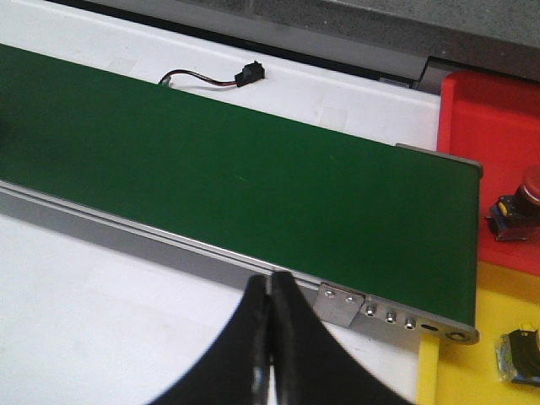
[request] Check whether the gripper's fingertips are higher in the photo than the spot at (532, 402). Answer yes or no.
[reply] Yes.
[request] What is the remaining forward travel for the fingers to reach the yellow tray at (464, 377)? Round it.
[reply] About 16 centimetres along the axis.
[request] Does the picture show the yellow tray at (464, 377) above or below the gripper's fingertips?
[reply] In the picture, the yellow tray at (464, 377) is below the gripper's fingertips.
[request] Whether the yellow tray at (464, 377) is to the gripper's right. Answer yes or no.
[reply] yes
